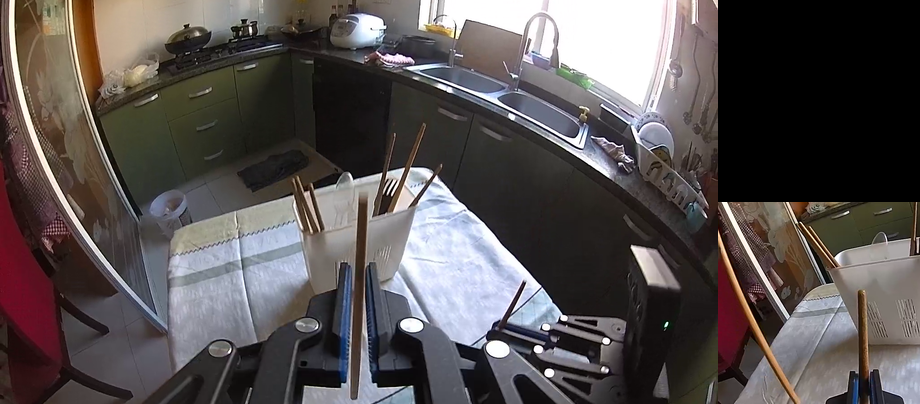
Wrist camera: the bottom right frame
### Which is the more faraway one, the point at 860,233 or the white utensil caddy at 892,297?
the point at 860,233

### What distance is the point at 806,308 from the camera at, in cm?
57.9 centimeters

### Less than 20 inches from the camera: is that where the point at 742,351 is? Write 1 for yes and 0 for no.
0

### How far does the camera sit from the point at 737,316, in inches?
51.6 inches

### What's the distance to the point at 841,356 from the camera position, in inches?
14.7 inches

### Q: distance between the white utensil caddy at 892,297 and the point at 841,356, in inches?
6.0 inches

